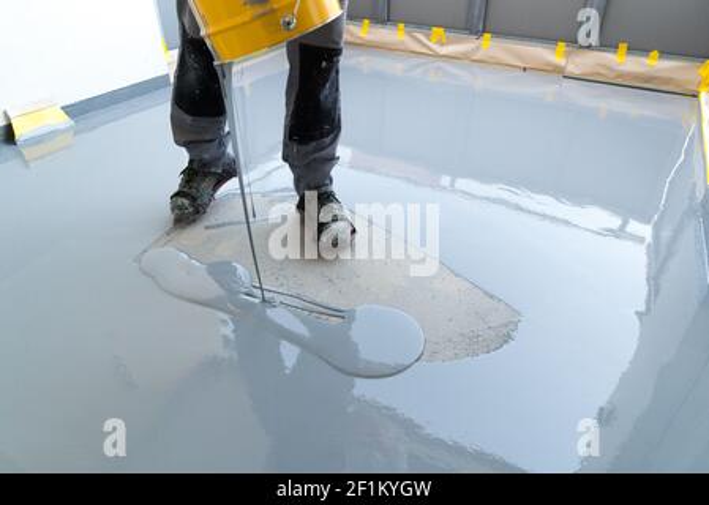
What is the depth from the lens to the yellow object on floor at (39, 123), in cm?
203.7
